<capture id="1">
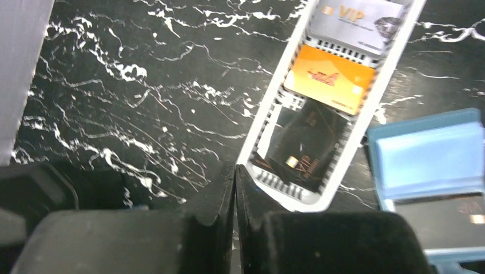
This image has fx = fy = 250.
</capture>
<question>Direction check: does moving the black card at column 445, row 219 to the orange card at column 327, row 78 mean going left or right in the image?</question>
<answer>Left.</answer>
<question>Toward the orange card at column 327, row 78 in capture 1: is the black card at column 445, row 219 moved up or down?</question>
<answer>Up.</answer>
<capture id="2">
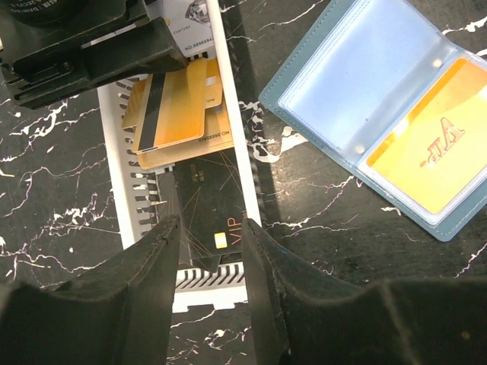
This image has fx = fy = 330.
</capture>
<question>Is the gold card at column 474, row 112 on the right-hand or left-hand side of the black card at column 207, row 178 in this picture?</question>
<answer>Right.</answer>
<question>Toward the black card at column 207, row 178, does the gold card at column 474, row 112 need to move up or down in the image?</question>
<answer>Down.</answer>
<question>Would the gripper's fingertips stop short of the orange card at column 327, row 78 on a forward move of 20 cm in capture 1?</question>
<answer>No.</answer>
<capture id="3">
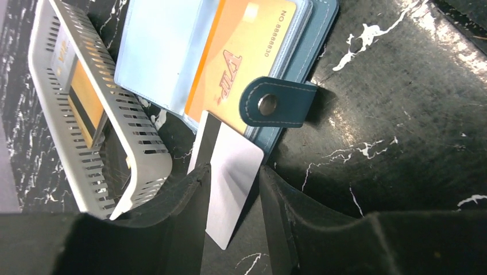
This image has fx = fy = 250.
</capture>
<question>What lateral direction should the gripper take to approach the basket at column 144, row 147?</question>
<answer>Left.</answer>
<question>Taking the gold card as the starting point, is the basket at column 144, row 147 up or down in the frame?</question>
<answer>Down.</answer>
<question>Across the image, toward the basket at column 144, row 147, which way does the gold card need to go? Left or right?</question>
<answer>Left.</answer>
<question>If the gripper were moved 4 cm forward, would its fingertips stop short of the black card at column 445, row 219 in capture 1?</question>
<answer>No.</answer>
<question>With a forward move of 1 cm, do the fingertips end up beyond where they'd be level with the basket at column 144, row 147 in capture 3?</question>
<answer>No.</answer>
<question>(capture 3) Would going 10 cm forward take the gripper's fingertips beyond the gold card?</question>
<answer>Yes.</answer>
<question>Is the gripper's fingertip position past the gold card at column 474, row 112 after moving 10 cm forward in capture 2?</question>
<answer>Yes.</answer>
